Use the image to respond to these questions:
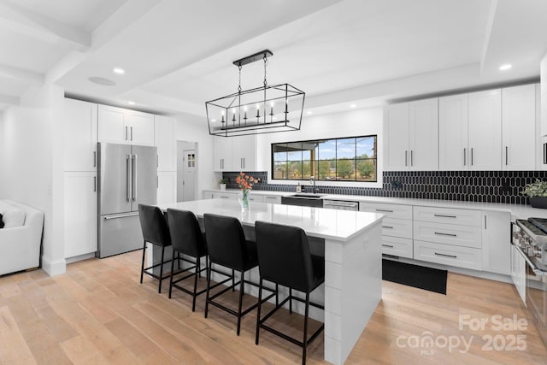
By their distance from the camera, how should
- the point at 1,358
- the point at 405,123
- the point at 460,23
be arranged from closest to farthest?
the point at 1,358 → the point at 460,23 → the point at 405,123

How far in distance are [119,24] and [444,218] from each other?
13.4 ft

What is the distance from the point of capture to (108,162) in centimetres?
425

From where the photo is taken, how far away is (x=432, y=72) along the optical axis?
3.64 metres

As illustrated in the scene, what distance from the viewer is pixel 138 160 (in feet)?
15.0

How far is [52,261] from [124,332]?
2097mm

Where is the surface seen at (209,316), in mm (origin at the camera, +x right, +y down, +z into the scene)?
(-592, 1248, 2566)

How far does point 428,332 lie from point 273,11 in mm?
2803

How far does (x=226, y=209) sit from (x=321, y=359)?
70.0 inches

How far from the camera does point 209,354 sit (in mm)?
2049

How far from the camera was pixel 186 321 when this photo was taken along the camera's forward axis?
8.16 feet

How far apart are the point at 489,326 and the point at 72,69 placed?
479cm

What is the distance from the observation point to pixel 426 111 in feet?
12.9

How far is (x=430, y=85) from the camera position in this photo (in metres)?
3.68

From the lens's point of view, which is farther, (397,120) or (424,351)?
(397,120)

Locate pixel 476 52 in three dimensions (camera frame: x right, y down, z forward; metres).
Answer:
(2.24, -1.43, 3.04)

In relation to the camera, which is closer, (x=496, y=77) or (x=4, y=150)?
(x=496, y=77)

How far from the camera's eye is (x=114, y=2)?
2168mm

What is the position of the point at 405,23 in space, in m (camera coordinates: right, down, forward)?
(1.16, -1.40, 2.43)

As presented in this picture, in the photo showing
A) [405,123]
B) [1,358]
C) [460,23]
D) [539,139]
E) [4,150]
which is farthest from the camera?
[4,150]

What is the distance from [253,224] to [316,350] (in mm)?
1085

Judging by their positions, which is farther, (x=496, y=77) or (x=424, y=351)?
(x=496, y=77)

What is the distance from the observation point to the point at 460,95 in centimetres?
367
